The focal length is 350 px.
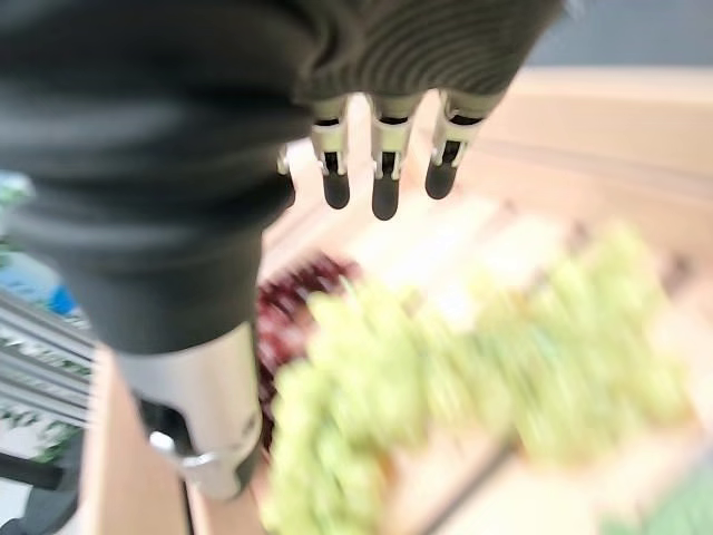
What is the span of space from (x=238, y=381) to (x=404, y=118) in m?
0.096

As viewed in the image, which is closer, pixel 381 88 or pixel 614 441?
pixel 381 88

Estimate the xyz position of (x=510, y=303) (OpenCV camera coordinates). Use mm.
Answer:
(94, 10, 193)

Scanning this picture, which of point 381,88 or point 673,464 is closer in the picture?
point 381,88

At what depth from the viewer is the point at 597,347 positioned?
0.161m

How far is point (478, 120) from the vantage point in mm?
114

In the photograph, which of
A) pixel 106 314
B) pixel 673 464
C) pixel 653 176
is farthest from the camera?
pixel 653 176

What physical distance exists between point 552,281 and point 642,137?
0.078 m

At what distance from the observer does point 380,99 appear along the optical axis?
0.319 feet

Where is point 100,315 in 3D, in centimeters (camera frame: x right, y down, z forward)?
(-4.4, 0.6, 6.4)

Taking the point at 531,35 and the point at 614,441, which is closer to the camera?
the point at 531,35

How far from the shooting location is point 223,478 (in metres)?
0.086

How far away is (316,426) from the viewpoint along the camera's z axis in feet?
0.587

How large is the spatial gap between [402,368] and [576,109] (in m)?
0.163

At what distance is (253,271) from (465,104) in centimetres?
7.4

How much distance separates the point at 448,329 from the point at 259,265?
0.482ft

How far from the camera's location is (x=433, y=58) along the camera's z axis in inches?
2.72

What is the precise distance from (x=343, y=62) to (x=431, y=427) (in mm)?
179

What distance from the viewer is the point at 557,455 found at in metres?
0.158

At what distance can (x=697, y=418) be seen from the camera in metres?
0.145

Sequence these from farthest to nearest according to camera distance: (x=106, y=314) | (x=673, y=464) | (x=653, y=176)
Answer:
(x=653, y=176) > (x=673, y=464) > (x=106, y=314)

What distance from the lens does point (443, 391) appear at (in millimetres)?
178

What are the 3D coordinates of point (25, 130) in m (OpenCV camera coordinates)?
(-0.039, -0.019, 0.043)
